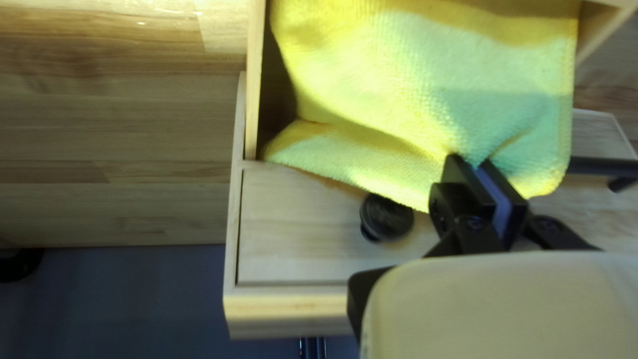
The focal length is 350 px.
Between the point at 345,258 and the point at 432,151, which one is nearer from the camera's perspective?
the point at 432,151

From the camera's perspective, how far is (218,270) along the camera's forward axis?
1.864 feet

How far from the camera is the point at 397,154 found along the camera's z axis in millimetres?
166

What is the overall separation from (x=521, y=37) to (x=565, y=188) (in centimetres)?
13.6

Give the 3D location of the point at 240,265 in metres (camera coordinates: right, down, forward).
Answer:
(-0.040, 0.042, 0.182)

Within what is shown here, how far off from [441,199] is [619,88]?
289mm

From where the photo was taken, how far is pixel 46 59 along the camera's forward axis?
0.793 feet

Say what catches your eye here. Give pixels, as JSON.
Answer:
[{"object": "yellow towel", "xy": [424, 100]}]

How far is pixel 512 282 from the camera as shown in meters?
0.071

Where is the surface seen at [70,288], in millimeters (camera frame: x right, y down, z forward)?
(-379, 161, 538)

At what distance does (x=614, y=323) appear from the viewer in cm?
6.2

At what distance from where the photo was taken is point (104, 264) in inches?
21.93

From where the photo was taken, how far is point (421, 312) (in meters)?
0.067

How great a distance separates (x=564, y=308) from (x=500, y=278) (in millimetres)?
11

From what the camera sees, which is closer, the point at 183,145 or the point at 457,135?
the point at 457,135

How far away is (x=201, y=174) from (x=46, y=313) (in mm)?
366

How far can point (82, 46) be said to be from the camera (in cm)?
23.4

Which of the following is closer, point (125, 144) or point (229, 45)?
point (229, 45)
